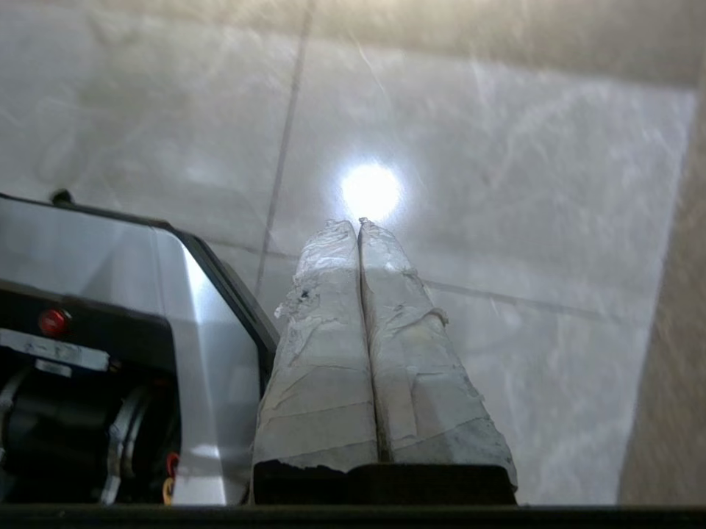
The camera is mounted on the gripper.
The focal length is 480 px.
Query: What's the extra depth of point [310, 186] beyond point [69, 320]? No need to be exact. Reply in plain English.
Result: Close to 24 cm.
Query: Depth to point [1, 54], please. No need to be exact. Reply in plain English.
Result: About 71 cm from the camera.
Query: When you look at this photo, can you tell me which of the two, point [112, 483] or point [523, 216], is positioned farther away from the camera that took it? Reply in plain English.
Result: The more distant is point [523, 216].
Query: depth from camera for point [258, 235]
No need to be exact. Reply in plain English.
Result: 71 cm or so.
